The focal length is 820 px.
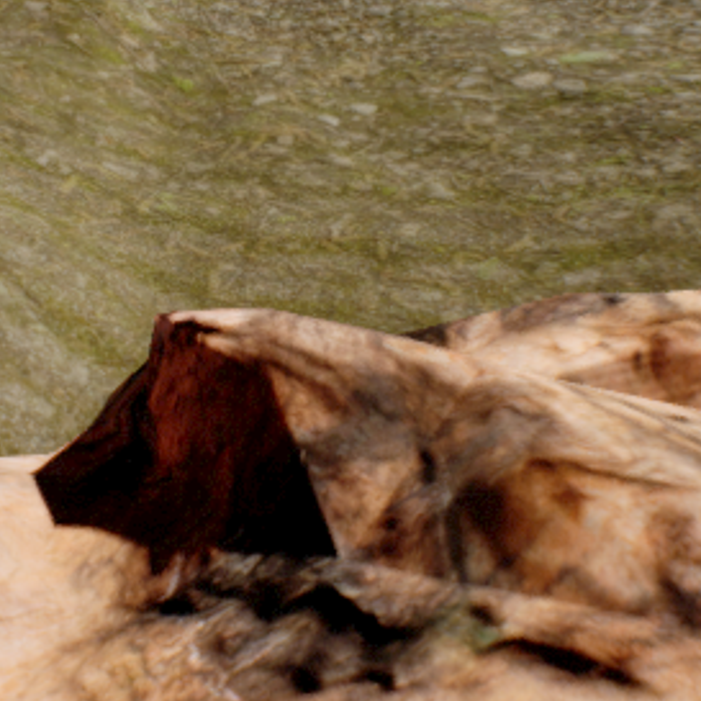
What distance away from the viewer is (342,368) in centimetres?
961

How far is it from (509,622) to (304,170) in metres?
17.4

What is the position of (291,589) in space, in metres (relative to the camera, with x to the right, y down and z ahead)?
(-0.59, 2.06, 7.93)

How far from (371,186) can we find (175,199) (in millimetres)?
5278

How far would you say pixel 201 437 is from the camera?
9898mm

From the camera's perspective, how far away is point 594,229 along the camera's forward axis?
19.0m

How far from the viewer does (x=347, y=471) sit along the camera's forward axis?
8751 millimetres

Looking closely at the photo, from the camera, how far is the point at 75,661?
7.84m

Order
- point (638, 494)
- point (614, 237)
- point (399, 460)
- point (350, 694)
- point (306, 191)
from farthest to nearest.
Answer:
1. point (306, 191)
2. point (614, 237)
3. point (399, 460)
4. point (638, 494)
5. point (350, 694)

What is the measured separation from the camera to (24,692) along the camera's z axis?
24.4 ft

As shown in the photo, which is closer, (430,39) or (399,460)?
(399,460)

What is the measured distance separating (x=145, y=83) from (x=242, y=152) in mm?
6325

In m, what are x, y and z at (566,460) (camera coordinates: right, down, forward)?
(1.81, 0.86, 7.87)

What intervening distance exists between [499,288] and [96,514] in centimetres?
990

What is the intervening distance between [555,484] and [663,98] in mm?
20473

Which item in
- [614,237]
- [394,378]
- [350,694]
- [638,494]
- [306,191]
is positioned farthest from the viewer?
[306,191]

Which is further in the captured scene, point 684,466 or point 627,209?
point 627,209

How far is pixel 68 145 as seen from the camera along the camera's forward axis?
69.6 feet

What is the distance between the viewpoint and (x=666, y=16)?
31749mm

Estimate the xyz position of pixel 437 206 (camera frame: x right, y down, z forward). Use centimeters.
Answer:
(212, -368, 2075)

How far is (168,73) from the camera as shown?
28.3 m

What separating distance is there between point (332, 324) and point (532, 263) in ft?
29.0

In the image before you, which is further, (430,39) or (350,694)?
(430,39)
